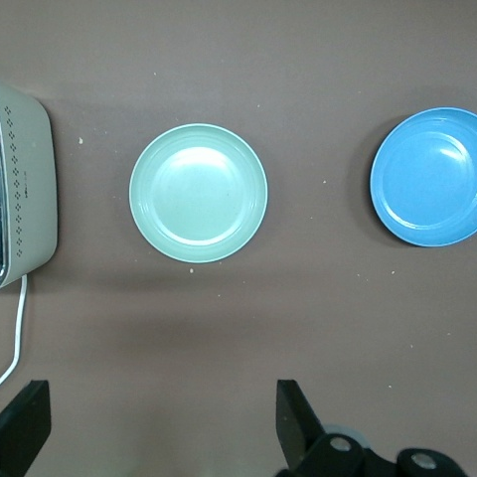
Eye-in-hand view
* **estimated width of the mint-green plate at x=198, y=194 (centimetres):** 19.7
* **the mint-green plate at x=198, y=194 distance from lens (centimetres):** 56.9
* **the blue plate at x=438, y=164 camera depth (centimetres):** 55.4
